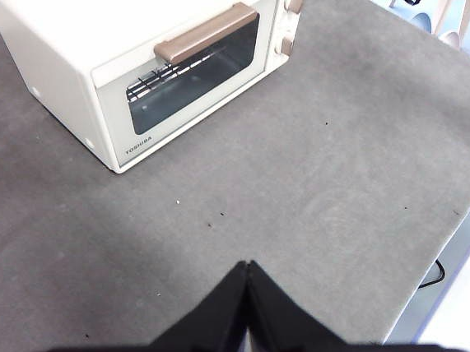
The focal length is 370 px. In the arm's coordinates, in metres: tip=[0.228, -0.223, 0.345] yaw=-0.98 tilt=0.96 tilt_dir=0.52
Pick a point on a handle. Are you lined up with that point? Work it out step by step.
Handle: pixel (175, 49)
Spot straight below the gripper: below the picture
Error right in the picture: about -0.062 m
Error up in the picture: about 0.306 m
Picture right, in the arm's axes = (cos(yaw), sin(yaw)) = (cos(-0.98), sin(-0.98)) = (0.557, -0.830)
Picture up, in the arm's axes = (-sin(yaw), cos(yaw)) = (0.830, 0.557)
Move = error right * picture right + error up * picture up = -0.062 * (0.557, -0.830) + 0.306 * (0.830, 0.557) = (0.219, 0.222) m
New position = tip + move = (0.228, -0.223) + (0.219, 0.222) = (0.447, -0.001) m
Distance to move = sqrt(0.219^2 + 0.222^2) = 0.312 m
Lined up (within 0.02 m)? 0.312 >= 0.02, so no
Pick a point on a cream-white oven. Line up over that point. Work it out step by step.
Cream-white oven: pixel (129, 71)
Spot straight below the gripper: below the picture
Error right in the picture: about -0.108 m
Error up in the picture: about 0.283 m
Picture right, in the arm's axes = (cos(yaw), sin(yaw)) = (cos(-0.98), sin(-0.98)) = (0.557, -0.830)
Picture up, in the arm's axes = (-sin(yaw), cos(yaw)) = (0.830, 0.557)
Move = error right * picture right + error up * picture up = -0.108 * (0.557, -0.830) + 0.283 * (0.830, 0.557) = (0.175, 0.247) m
New position = tip + move = (0.228, -0.223) + (0.175, 0.247) = (0.403, 0.024) m
Distance to move = sqrt(0.175^2 + 0.247^2) = 0.303 m
Lined up before the move (within 0.02 m)? 0.303 >= 0.02, so no
